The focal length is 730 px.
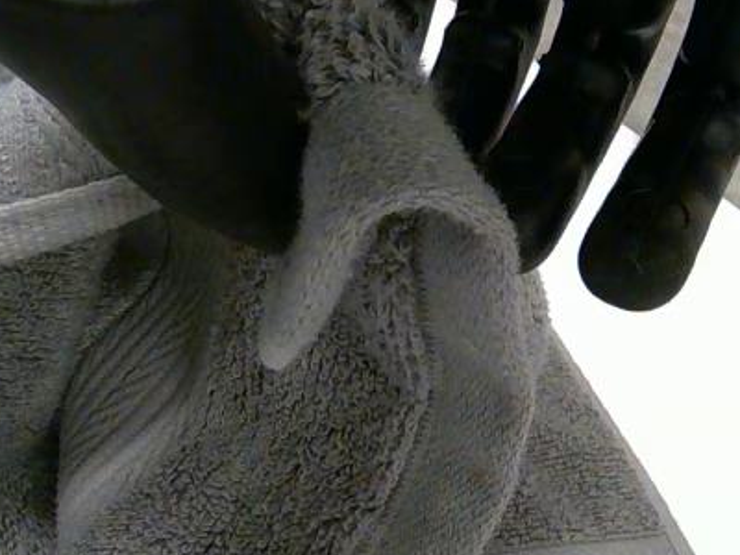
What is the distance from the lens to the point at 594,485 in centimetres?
23.8

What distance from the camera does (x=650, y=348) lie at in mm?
426

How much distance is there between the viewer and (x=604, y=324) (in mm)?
425

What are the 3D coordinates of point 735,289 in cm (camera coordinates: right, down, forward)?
(25.6, 0.8, 49.6)

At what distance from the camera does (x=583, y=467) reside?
0.242 m

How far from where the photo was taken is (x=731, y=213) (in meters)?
0.569

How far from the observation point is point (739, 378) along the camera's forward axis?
17.08 inches

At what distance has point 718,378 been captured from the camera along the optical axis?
428 millimetres

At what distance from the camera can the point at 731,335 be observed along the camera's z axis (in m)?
0.458

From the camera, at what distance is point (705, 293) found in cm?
48.1

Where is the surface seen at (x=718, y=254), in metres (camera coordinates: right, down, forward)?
(0.255, -0.017, 0.519)
